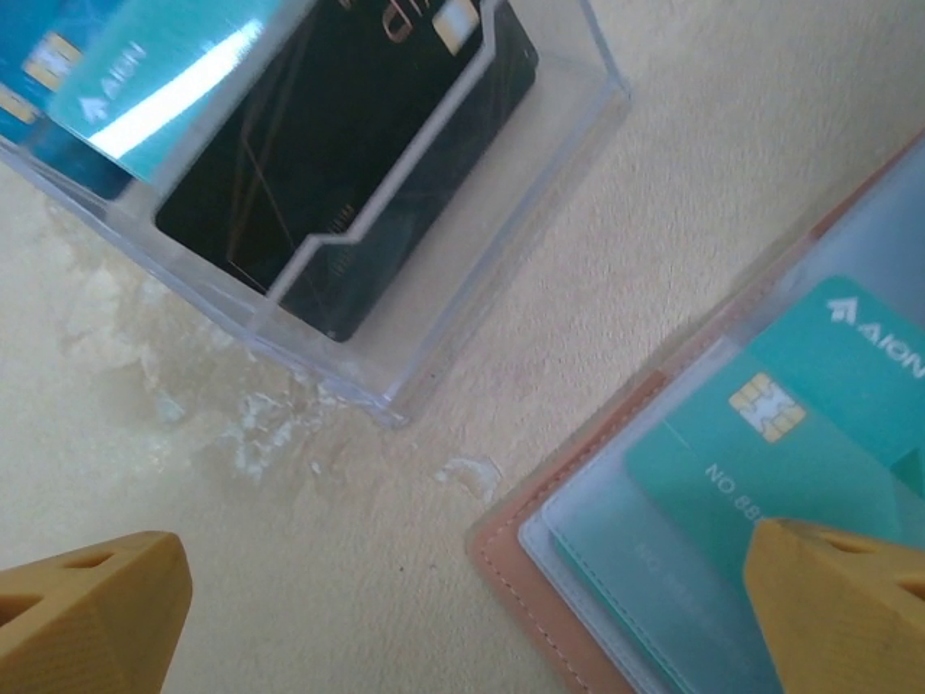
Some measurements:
The lateral shift required before the jaws line up with the teal credit card located at (768, 433) is 56 mm right.
Aligning the TCP with the blue card located at (44, 130) requires a shift to the left.
With respect to the gripper tips, the lateral displacement of the teal-faced card located at (159, 78) is 63 mm left.
Along its own axes, the gripper should go toward the black card located at (333, 159) by 27 mm left and 55 mm up.
The approach-axis offset between the TCP and the teal credit card located at (768, 433) is 16 mm.
To bring the jaws onto the blue card located at (44, 130) vertically in the wrist view, the gripper should travel 60 mm up.
